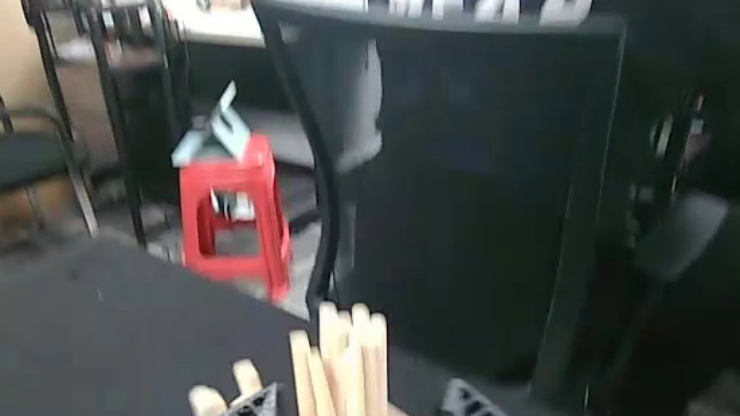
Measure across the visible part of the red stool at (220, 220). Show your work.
Physical span: about 23.6 cm
Opposite edges: (183, 222), (282, 217)
Apparent span = sqrt((282 - 183)^2 + (222 - 217)^2) = 99 px
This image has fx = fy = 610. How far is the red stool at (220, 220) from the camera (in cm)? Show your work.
Depth = focal length * physical span / apparent span = 610 * 23.6 / 99 = 145.4 cm
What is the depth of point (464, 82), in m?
0.577
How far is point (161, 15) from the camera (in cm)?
164.0
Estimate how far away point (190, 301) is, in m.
0.524
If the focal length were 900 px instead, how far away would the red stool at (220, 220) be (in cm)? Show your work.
Depth = focal length * physical span / apparent span = 900 * 23.6 / 99 = 214.5 cm
